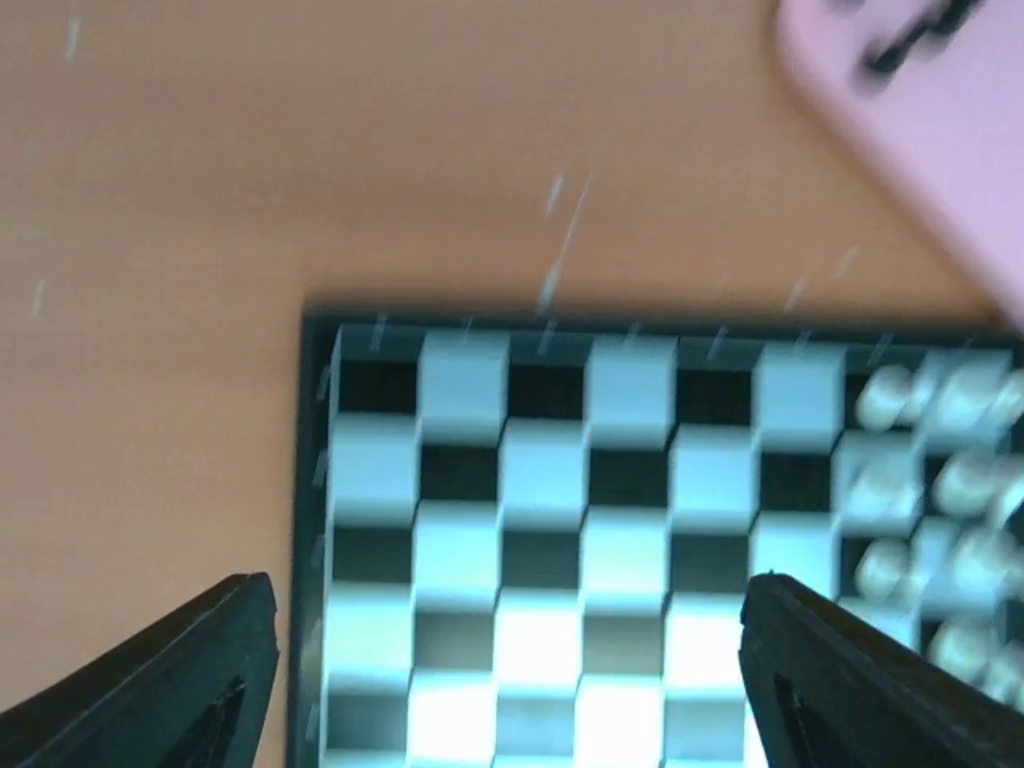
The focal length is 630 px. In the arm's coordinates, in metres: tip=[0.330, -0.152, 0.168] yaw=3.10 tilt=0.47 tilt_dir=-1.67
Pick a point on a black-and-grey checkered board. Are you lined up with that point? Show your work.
Black-and-grey checkered board: at (556, 503)
Going straight down, the gripper lands at: (499, 492)
Gap right in the picture ≈ 0.021 m
Gap up in the picture ≈ -0.004 m
Picture right, in the arm's axes = (cos(yaw), sin(yaw)) = (cos(3.10), sin(3.10)) = (-0.999, 0.042)
Picture up, in the arm's axes = (-sin(yaw), cos(yaw)) = (-0.042, -0.999)
Move = gap right · picture right + gap up · picture up = 0.021 · (-0.999, 0.042) + (-0.004) · (-0.042, -0.999) = (-0.021, 0.005) m
Goal = tip + move = (0.330, -0.152) + (-0.021, 0.005) = (0.309, -0.147) m
Distance to move = √((-0.021)² + 0.005²) = 0.022 m
Lined up (within 0.02 m)? 0.022 ≥ 0.02, so no
